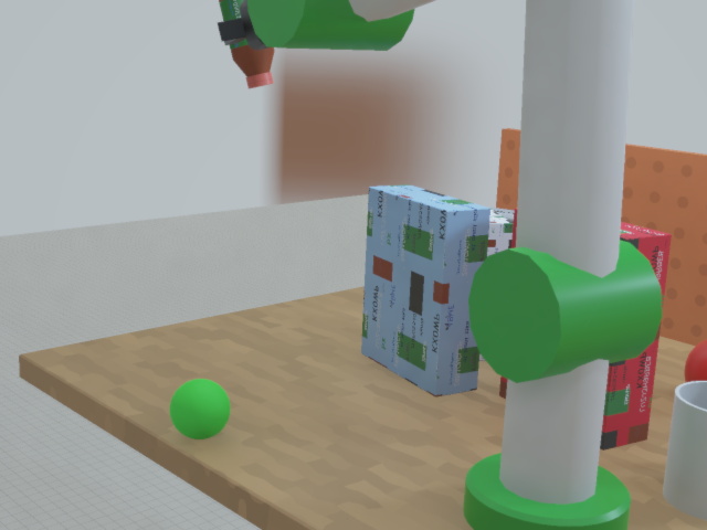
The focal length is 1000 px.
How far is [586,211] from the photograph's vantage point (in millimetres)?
721

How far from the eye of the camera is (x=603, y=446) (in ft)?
3.145

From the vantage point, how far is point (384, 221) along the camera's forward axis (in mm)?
1138

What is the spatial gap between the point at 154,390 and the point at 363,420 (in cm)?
23.0

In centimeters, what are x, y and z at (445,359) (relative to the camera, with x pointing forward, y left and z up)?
(107.4, -9.9, -10.1)

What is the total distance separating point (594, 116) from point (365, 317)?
1.763 feet

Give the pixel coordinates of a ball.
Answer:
(200,409)

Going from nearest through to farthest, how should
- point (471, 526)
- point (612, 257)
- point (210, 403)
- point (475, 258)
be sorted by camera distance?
point (612, 257) → point (471, 526) → point (210, 403) → point (475, 258)

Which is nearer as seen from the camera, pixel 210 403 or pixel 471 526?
pixel 471 526

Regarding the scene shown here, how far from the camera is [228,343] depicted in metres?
1.226

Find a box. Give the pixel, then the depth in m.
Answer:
[422,286], 1.083 m

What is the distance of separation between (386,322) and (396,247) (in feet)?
0.303

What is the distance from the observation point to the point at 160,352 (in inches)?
46.60

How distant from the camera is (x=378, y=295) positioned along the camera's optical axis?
1.165m

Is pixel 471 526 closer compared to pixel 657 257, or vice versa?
pixel 471 526

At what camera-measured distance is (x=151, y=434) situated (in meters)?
0.957

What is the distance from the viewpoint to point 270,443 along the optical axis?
944mm

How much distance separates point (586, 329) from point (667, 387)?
1.558ft

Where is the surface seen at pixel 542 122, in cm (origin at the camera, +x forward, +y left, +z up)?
(72.1, -13.6, 10.3)
